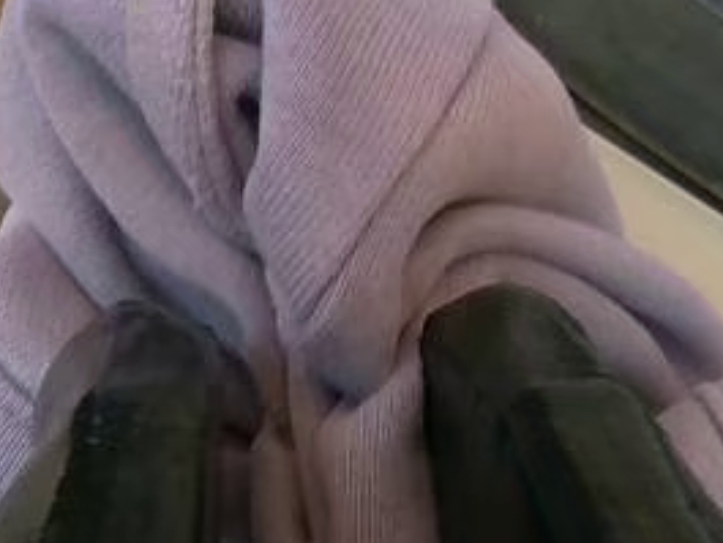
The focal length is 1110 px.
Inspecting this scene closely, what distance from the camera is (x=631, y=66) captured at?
0.387 m

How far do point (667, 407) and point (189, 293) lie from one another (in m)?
0.046

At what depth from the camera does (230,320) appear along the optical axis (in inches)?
3.75

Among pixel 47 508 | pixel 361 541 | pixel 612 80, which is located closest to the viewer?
pixel 47 508

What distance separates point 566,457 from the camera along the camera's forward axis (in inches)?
2.82

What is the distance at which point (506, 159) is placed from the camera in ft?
0.338

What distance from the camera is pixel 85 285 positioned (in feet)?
0.328

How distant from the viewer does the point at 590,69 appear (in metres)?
0.392

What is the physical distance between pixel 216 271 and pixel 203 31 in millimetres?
20

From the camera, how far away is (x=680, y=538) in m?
0.067

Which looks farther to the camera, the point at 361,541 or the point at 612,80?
the point at 612,80

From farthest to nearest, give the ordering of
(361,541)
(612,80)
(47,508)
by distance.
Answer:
(612,80), (361,541), (47,508)

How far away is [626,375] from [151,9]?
0.055 meters

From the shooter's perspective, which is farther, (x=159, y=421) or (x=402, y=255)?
(x=402, y=255)

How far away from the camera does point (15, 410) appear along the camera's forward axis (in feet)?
0.314

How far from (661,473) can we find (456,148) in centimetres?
3.7

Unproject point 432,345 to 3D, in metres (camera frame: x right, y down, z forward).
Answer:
(0.006, 0.006, 0.091)

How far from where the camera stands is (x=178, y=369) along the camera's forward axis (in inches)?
3.12

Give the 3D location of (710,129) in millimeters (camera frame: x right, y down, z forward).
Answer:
(116, -48, 385)

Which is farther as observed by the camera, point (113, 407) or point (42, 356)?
point (42, 356)

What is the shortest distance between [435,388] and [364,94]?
0.025m

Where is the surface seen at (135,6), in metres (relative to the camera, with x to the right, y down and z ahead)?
(-0.020, -0.023, 0.094)
